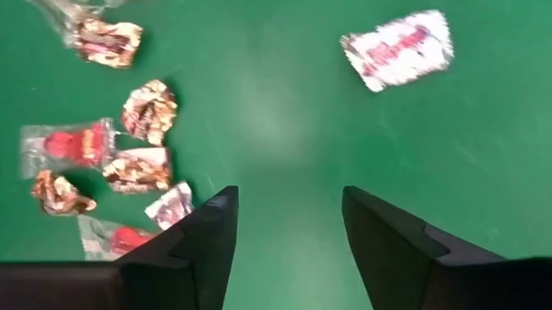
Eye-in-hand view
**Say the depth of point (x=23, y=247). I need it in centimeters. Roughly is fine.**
22 centimeters

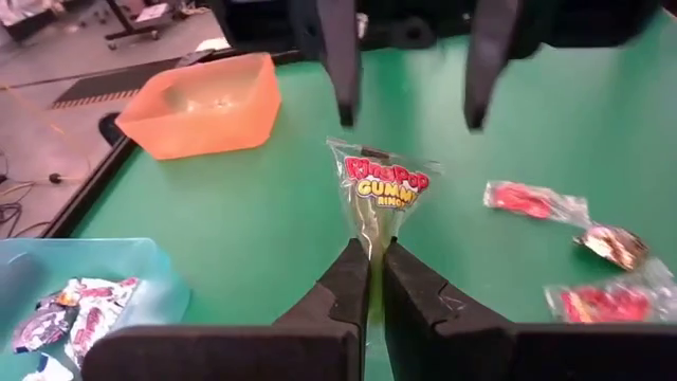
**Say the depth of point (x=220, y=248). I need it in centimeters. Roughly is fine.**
33 centimeters

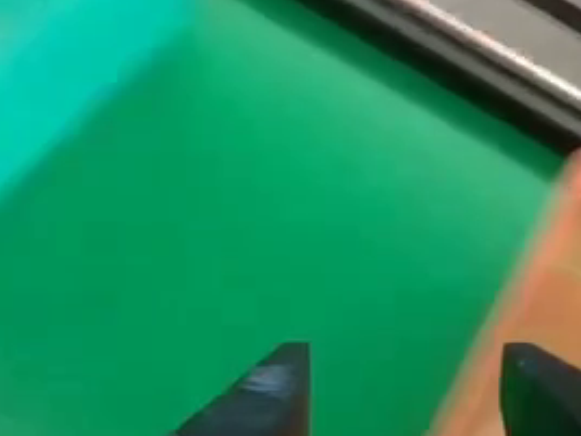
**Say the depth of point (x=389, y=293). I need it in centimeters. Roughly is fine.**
27 centimeters

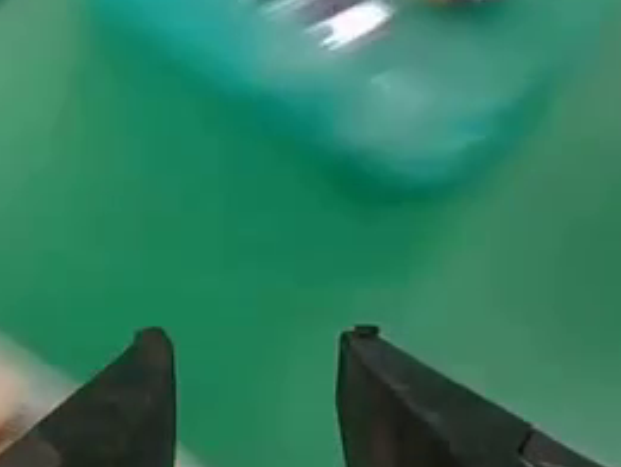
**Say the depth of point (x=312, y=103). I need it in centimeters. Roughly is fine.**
25 centimeters

